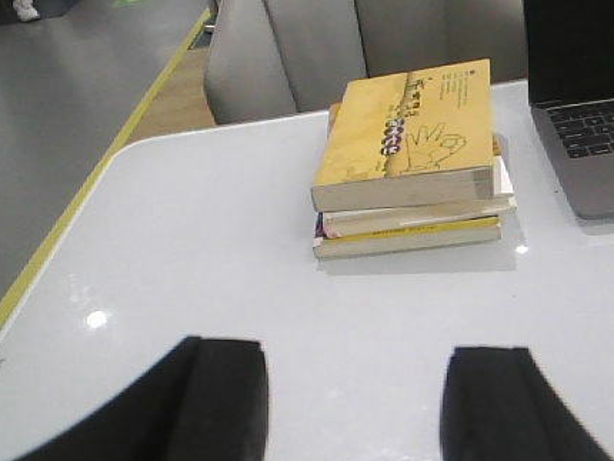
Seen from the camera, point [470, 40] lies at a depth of 1008 millimeters.
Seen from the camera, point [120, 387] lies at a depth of 508 millimeters.
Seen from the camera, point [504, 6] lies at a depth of 953 millimeters.
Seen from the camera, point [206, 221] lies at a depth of 681 millimeters.
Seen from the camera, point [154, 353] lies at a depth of 535 millimeters.
